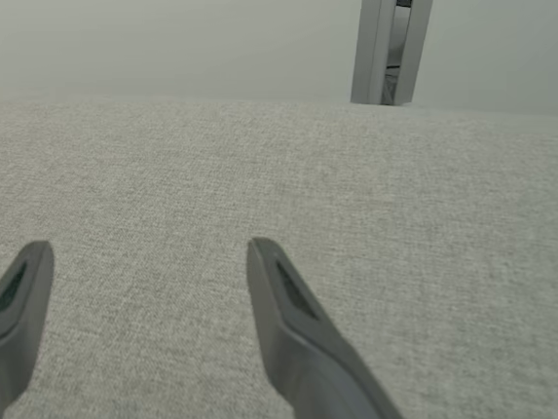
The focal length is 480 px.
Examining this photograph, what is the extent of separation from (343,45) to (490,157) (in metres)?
0.361

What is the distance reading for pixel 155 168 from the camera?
0.745 ft

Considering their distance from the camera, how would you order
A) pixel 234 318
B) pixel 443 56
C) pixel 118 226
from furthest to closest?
pixel 443 56 → pixel 118 226 → pixel 234 318

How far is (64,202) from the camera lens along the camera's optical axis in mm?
198

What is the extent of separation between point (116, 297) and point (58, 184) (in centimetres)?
8.6

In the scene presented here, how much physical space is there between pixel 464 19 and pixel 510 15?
0.130 feet

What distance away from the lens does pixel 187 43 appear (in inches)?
23.16

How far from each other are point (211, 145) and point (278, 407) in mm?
154

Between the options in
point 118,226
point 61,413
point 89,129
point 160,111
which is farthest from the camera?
point 160,111

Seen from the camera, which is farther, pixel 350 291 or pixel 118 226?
pixel 118 226

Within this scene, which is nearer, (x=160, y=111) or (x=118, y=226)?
(x=118, y=226)

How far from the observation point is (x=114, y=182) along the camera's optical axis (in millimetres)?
214

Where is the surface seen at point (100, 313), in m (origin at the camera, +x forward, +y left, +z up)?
(0.147, 0.056, -0.034)

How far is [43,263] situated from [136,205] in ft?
0.368

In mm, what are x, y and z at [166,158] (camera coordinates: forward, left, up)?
(237, 56, 26)

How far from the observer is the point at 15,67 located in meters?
0.637

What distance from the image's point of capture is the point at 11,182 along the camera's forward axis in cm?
21.1

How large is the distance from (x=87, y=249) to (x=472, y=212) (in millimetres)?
146

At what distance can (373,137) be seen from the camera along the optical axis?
0.268 meters

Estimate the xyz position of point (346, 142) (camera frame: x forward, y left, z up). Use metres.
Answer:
(0.260, -0.032, 0.033)

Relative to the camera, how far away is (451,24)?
556 mm

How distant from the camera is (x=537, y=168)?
0.241 m

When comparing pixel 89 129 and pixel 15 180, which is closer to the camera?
pixel 15 180
